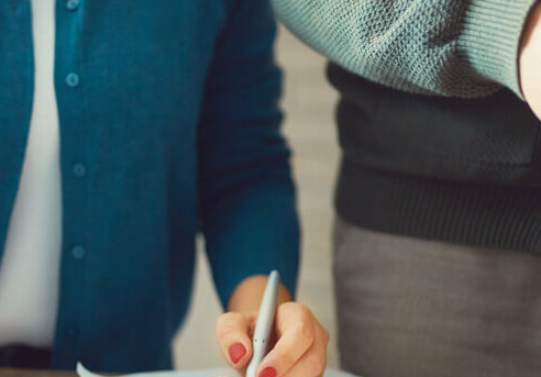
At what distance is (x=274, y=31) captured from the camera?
1.36 m

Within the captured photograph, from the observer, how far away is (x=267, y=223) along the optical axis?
4.08 feet

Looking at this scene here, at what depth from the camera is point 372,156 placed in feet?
4.06

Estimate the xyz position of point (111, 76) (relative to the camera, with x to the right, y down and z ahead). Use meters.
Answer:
(-0.17, -0.12, 1.20)

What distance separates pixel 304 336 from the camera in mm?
897

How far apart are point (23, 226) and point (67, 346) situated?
143 mm

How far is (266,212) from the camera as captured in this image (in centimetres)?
126

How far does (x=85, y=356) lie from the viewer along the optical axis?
1.22 metres

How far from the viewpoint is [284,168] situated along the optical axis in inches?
52.0

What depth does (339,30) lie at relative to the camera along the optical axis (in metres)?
1.01

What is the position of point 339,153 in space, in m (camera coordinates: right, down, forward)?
(0.13, -0.07, 2.19)

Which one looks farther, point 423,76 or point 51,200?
point 51,200

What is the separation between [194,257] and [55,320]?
0.72 ft

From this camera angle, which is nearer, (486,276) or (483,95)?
(483,95)

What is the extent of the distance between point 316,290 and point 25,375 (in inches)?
50.5

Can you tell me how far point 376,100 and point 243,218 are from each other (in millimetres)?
202

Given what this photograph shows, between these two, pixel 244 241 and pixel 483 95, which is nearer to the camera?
pixel 483 95

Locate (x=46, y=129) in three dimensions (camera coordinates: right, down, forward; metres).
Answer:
(-0.24, -0.07, 1.18)

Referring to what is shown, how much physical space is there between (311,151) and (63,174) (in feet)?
3.58

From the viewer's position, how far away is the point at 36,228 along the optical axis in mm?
1194

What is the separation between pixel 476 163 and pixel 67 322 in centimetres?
47
